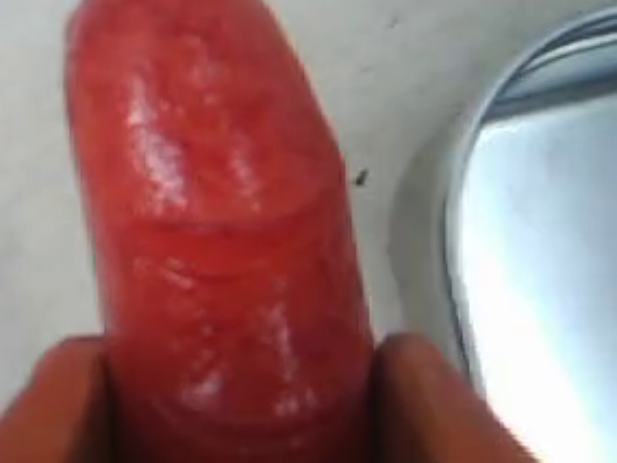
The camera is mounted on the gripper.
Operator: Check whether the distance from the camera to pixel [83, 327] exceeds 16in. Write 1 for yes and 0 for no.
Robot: 0
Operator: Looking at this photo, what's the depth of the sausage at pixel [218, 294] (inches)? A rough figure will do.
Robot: 4in
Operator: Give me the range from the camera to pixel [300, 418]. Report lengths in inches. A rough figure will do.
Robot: 4in
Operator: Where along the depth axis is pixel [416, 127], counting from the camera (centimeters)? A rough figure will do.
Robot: 23cm
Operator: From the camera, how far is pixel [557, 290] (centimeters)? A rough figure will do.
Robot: 24cm
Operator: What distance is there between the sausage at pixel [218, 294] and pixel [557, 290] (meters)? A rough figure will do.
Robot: 0.15m
